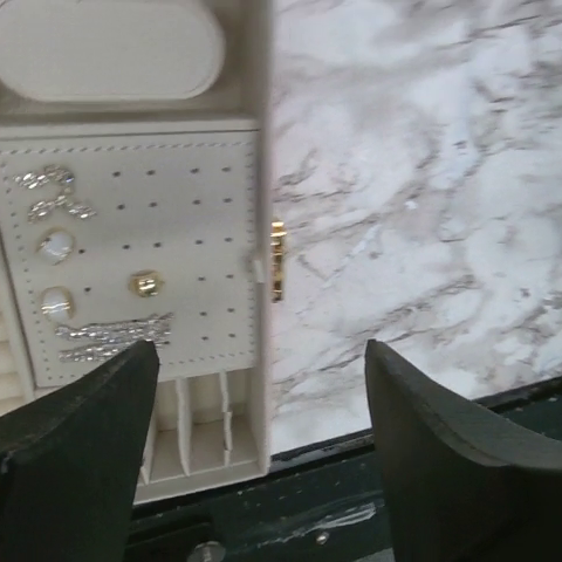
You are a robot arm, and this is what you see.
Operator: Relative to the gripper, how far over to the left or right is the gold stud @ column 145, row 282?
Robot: The lateral move that lines the hand up with the gold stud @ column 145, row 282 is 48 millimeters to the left.
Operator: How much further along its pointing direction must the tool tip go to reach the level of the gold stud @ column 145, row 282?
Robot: The forward offset of the gold stud @ column 145, row 282 from the gripper's fingertips along the approach axis is 51 millimeters.
